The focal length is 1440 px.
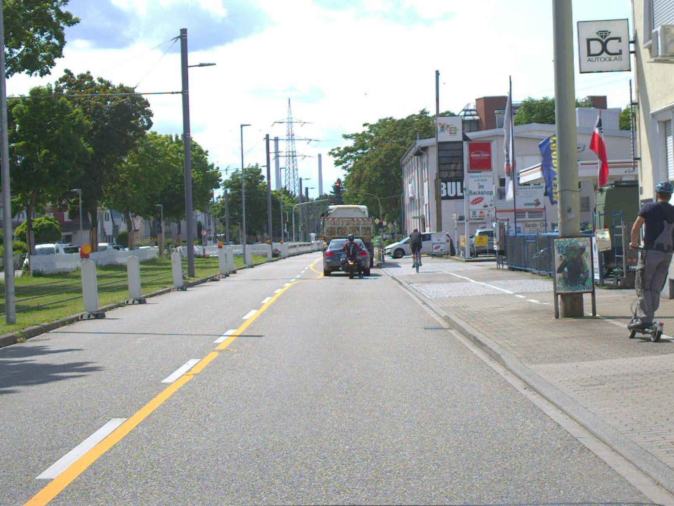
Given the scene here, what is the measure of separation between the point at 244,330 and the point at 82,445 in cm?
1277

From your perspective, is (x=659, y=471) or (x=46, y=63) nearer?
(x=659, y=471)

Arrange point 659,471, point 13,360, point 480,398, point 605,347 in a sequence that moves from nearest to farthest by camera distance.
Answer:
point 659,471, point 480,398, point 605,347, point 13,360

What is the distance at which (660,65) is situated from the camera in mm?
27422

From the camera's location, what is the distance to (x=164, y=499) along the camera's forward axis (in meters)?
8.10

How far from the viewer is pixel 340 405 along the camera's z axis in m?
12.7

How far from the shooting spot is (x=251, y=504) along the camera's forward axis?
7.98m

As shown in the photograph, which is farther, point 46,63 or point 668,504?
point 46,63

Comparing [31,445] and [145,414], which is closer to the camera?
[31,445]

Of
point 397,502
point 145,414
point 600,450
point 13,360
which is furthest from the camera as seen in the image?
point 13,360

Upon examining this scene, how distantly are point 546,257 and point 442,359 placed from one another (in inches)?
1115

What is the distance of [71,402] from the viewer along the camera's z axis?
524 inches

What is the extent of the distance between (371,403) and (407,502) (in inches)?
194

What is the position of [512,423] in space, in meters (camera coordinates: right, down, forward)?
(1.39, 1.34, 11.36)

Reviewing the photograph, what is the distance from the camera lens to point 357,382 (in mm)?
14912

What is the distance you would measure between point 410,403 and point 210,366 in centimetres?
466

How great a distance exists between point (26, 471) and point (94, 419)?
268cm

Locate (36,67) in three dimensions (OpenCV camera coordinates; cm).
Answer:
(-1177, -721, 5678)

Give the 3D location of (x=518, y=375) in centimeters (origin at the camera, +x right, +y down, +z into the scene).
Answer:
(199, 133, 1580)

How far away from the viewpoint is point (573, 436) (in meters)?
10.7

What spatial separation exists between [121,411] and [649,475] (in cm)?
513

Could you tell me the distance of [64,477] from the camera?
353 inches

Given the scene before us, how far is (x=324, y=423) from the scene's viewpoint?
1145 centimetres
